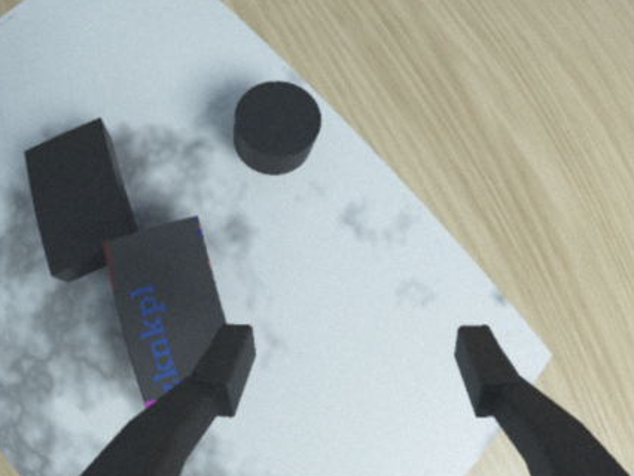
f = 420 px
**Work out how far the point at 325,31 is from the camera's viewpoint. I need it in cm.**
23.4

**Tell me the distance from the viewpoint to the box at 164,301. I need it in cm.**
14.6

**Checking: how far is the cap at 276,127 from my camera right now (cm)?**
18.7

**The point at 21,125: less than 10 cm from camera?**
Nope.

**Which of the point at 343,387 or the point at 60,229 is the shorter distance from the camera?**
point at 60,229

**Is the point at 256,98 farther from the camera than the point at 366,31, or is it the other way around?**
point at 366,31

